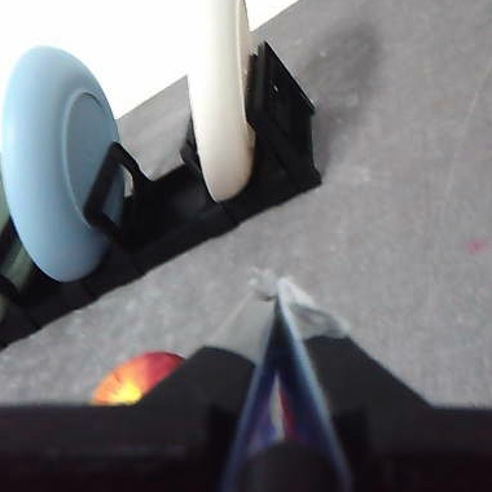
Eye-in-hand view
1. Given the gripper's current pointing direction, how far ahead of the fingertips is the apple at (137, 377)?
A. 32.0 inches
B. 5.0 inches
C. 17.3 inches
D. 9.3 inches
B
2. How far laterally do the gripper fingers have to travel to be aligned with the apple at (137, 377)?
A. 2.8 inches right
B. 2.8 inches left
B
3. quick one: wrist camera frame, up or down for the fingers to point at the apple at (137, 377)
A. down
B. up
A
